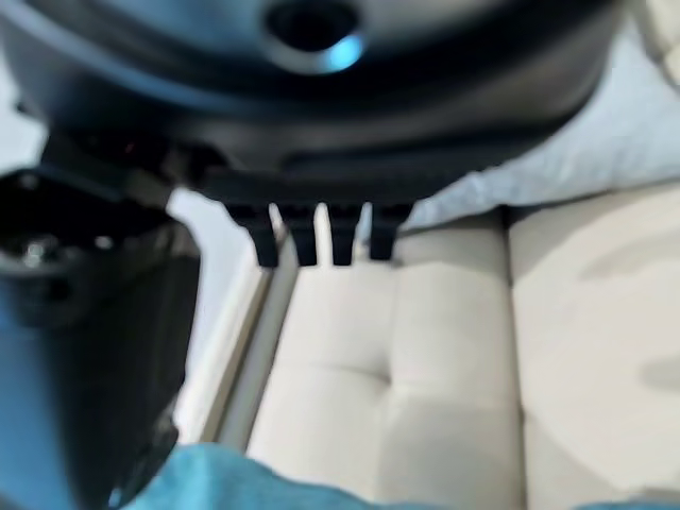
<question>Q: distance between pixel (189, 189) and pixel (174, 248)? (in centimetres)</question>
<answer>1.4</answer>
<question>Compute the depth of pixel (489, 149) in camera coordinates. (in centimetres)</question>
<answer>5.5</answer>
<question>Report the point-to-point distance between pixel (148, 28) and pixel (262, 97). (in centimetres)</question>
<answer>1.5</answer>
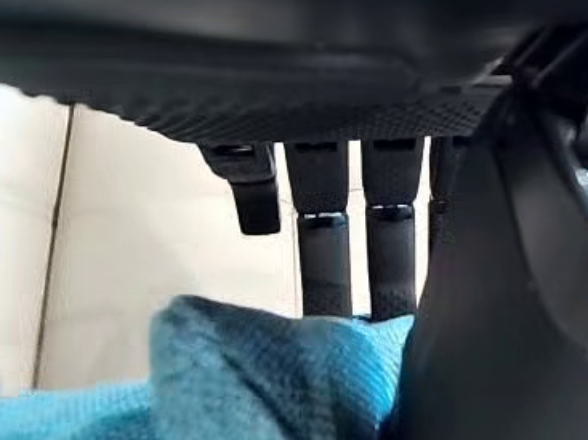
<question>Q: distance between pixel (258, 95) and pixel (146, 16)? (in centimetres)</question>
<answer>1.7</answer>
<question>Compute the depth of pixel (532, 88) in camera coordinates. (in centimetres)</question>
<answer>6.1</answer>
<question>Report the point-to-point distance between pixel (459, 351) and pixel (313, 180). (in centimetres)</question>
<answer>8.3</answer>
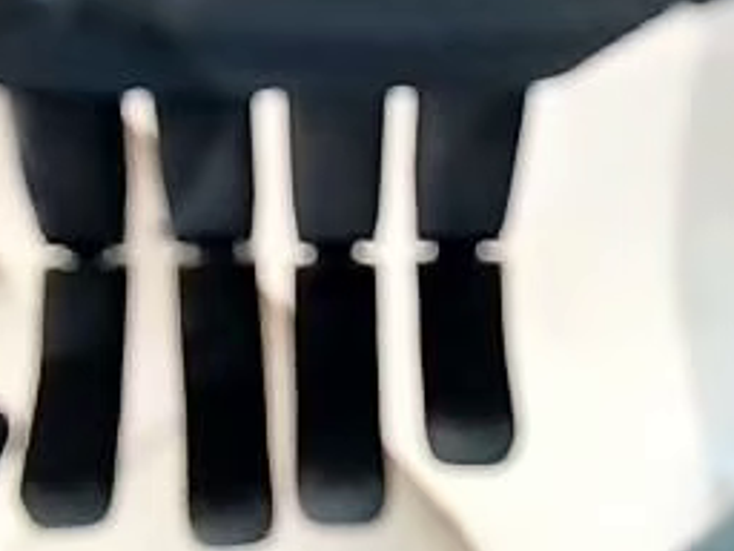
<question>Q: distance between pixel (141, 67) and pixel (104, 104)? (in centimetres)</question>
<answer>3.0</answer>
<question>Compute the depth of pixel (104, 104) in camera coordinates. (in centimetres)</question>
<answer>10.9</answer>
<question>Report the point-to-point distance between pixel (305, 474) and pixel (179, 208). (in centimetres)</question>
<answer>4.4</answer>
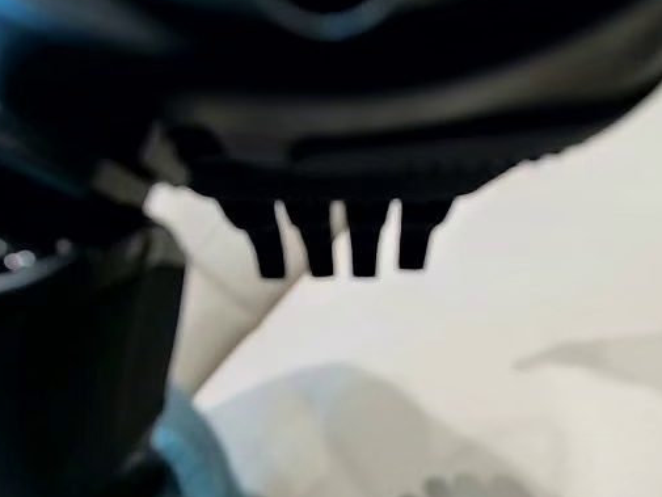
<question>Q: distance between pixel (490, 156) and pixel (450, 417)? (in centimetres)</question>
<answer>30.4</answer>
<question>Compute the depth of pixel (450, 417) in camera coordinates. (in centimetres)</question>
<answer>31.3</answer>
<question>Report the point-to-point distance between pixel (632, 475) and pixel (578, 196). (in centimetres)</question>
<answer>25.0</answer>
